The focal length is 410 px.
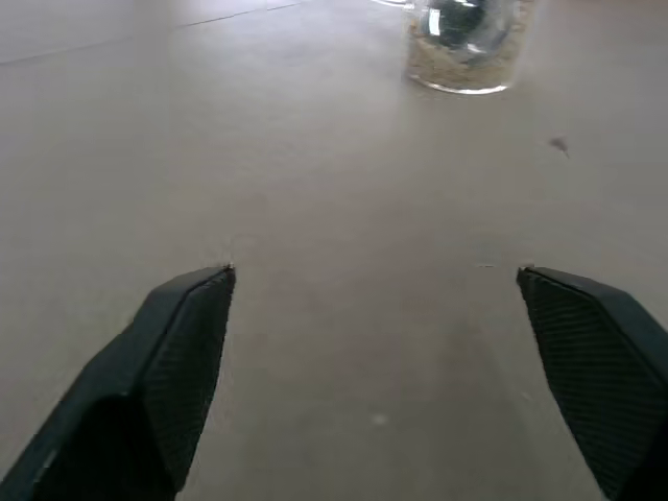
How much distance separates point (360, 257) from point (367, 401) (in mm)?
50

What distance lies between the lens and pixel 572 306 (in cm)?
8.1

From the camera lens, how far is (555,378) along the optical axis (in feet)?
0.272

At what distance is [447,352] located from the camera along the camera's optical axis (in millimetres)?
103

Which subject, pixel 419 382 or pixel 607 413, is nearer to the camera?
pixel 607 413

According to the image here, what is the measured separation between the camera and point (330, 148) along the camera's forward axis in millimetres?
181

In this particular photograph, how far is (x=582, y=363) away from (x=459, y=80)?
0.183m

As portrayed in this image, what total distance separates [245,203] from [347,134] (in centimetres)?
6.1

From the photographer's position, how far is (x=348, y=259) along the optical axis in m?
0.133

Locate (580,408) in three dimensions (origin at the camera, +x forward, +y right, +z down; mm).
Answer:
(73, 40, 27)

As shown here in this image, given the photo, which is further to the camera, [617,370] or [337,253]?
[337,253]

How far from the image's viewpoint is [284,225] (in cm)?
14.5

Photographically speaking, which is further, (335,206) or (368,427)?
(335,206)

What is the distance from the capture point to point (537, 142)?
18.8 centimetres

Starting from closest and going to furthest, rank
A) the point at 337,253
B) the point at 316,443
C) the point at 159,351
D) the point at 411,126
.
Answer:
the point at 159,351
the point at 316,443
the point at 337,253
the point at 411,126

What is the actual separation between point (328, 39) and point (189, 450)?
0.805 ft

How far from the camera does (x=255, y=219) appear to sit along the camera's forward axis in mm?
147

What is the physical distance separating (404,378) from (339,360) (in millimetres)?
16

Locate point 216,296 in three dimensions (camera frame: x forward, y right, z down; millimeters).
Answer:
(84, -25, 9)

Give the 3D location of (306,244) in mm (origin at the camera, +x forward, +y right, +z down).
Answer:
(138, -12, -2)

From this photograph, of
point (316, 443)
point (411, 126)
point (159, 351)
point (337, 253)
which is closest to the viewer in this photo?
point (159, 351)

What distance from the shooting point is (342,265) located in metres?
0.130

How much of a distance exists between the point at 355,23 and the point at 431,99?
3.94 inches
